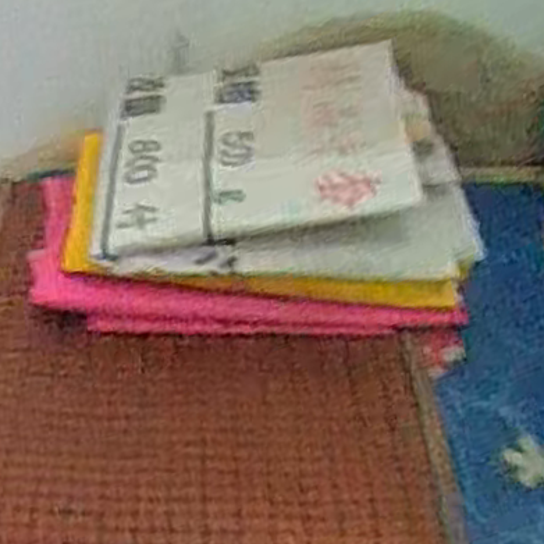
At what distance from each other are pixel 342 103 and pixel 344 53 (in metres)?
0.088

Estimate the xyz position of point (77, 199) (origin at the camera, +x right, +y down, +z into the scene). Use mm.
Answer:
(-213, -79, 1090)

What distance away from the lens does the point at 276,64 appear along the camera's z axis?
114.6 centimetres

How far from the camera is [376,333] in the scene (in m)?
1.016

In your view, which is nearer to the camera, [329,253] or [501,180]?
[329,253]

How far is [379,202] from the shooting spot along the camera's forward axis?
94.6cm

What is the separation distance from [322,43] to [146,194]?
0.319 metres

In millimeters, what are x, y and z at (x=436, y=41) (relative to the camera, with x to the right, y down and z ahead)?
(191, -270, 1212)

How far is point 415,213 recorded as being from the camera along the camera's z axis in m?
0.960

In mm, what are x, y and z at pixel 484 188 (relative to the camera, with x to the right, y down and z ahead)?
(252, -99, 1227)

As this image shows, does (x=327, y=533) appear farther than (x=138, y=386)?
No

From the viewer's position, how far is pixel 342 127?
105.0 cm

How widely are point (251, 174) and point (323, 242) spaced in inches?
4.06

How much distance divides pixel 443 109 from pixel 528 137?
0.380 feet

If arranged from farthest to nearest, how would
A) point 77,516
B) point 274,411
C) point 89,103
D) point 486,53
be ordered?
point 89,103
point 486,53
point 274,411
point 77,516

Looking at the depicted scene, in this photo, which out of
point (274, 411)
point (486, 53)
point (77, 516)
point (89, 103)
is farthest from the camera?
point (89, 103)

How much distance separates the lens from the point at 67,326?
1011 mm

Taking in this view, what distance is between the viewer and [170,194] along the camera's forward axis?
3.261ft

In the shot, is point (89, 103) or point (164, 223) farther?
point (89, 103)

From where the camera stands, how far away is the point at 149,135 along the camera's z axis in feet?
3.572

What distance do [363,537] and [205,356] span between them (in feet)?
0.853

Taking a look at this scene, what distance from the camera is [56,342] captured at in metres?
1.000

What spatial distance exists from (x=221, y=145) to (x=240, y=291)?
157 mm
